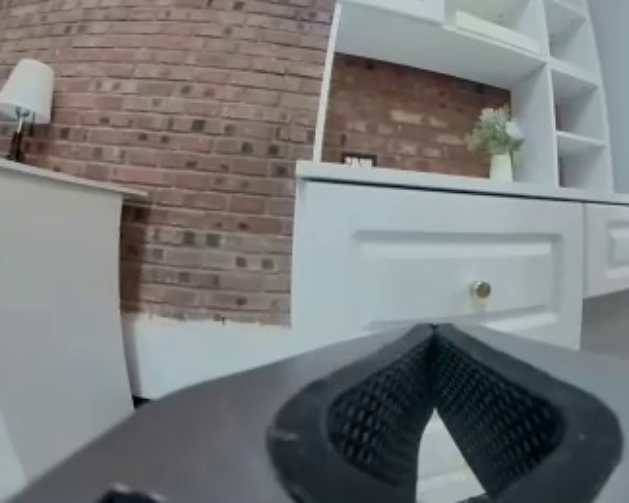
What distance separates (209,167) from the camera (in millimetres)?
978

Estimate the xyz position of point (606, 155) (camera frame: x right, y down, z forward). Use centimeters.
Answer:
(99.0, -29.5, 63.4)

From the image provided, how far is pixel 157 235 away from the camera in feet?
3.291

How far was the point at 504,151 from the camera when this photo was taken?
722 millimetres

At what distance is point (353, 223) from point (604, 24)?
1764 millimetres

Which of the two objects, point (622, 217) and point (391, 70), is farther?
point (391, 70)

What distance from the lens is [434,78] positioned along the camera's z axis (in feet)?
3.016

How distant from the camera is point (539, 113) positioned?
2.257ft

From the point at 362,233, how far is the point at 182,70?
1.020 metres

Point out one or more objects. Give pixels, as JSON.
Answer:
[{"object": "lamp", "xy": [26, 93]}]

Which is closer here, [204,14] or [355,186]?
[355,186]

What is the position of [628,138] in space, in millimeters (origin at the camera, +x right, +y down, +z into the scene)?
(1349, -448, 724)

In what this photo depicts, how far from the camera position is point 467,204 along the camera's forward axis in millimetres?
303

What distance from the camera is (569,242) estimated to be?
305mm

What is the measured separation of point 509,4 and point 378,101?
683mm

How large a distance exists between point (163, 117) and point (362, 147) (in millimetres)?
697

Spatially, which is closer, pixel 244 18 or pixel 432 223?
pixel 432 223

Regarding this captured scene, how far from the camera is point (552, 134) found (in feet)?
2.097
